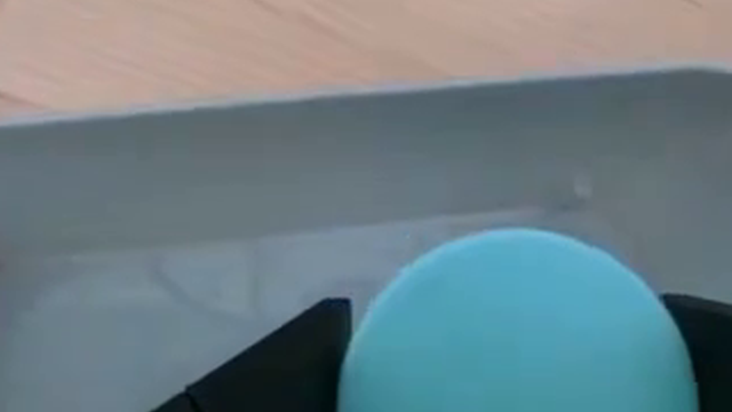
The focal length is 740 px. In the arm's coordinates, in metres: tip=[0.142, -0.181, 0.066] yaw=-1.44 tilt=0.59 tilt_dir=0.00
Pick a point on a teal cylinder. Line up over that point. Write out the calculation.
Teal cylinder: pixel (515, 410)
Spot straight below the gripper: (517, 334)
Error right in the image: about -0.004 m
Error up in the image: about -0.011 m
Image right, in the arm's axes = (cos(yaw), sin(yaw)) = (cos(-1.44), sin(-1.44)) = (0.130, -0.991)
Image up, in the arm's axes = (-sin(yaw), cos(yaw)) = (0.991, 0.130)
Move = error right * image right + error up * image up = -0.004 * (0.130, -0.991) + (-0.011) * (0.991, 0.130) = (-0.011, 0.003) m
New position = tip + move = (0.142, -0.181) + (-0.011, 0.003) = (0.131, -0.178) m
Length of the move = sqrt((-0.011)^2 + 0.003^2) = 0.011 m
Already lined up (within 0.02 m)? 0.011 < 0.02, so yes
